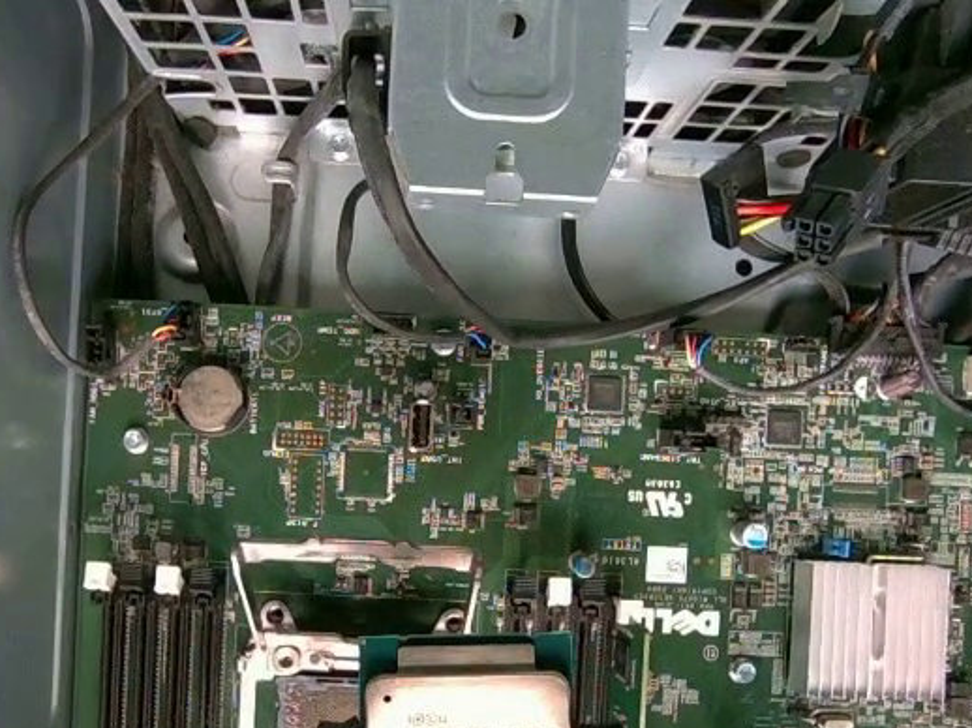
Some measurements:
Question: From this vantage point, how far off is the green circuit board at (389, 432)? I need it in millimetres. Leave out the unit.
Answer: 232

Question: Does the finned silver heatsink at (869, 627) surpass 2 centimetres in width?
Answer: yes

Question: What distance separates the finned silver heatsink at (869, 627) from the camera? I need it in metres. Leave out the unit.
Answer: 0.222

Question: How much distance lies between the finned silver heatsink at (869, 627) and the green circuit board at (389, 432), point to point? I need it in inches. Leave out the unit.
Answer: 6.2

